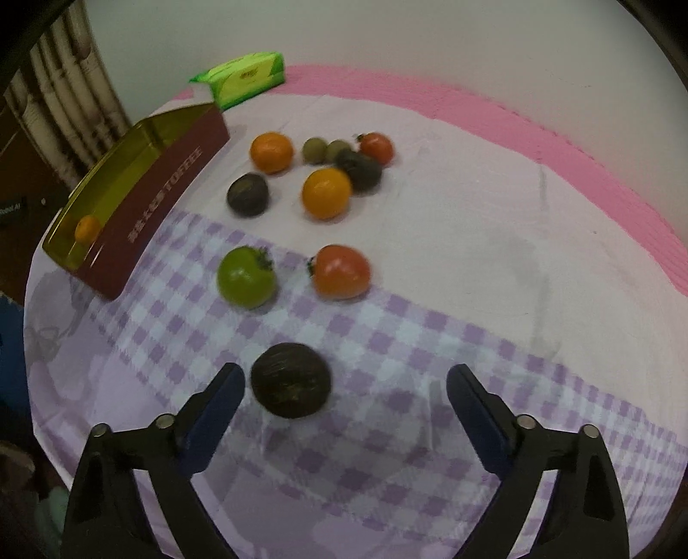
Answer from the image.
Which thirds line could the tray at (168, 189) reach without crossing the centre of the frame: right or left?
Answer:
left
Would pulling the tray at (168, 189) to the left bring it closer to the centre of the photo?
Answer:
no
